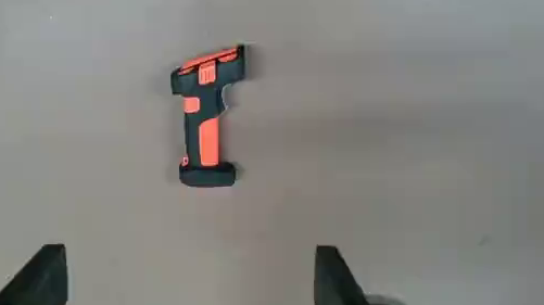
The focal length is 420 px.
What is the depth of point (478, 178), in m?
0.60
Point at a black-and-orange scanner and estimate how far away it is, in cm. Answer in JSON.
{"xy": [209, 114], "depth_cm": 55.2}
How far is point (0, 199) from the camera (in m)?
0.63
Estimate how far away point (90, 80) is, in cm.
59.3
